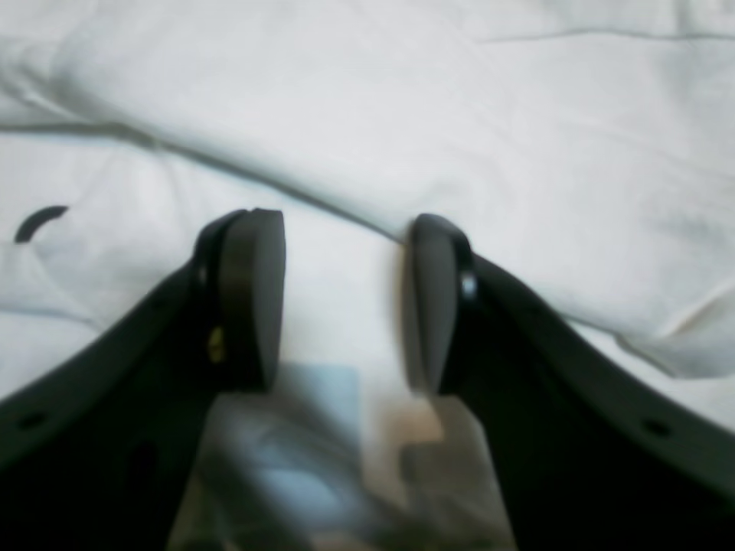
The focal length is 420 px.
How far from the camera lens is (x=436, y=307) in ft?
0.323

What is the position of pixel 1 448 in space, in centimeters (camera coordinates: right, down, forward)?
(-4.3, 2.1, 4.7)

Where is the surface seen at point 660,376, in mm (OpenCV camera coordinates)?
(83, 29, 123)

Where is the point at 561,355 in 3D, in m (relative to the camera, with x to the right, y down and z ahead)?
(0.031, 0.013, 0.069)

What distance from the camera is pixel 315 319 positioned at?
112 mm

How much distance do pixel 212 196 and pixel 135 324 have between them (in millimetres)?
50

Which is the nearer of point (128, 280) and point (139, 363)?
point (139, 363)

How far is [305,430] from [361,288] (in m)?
0.039

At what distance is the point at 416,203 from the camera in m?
0.114

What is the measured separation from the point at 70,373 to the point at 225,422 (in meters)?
0.048

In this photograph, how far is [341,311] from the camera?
0.370ft

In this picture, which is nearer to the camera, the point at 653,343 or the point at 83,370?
the point at 83,370

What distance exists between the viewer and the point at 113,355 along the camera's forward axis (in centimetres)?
6.6

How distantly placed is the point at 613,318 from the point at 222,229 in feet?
0.348

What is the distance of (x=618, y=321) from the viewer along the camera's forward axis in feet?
0.393

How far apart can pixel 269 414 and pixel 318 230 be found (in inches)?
1.98

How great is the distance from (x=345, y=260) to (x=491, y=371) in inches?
1.94

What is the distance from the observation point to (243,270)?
0.278ft

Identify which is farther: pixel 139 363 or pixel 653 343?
pixel 653 343

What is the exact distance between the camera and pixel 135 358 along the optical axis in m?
0.065

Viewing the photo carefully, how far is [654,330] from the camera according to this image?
121 mm
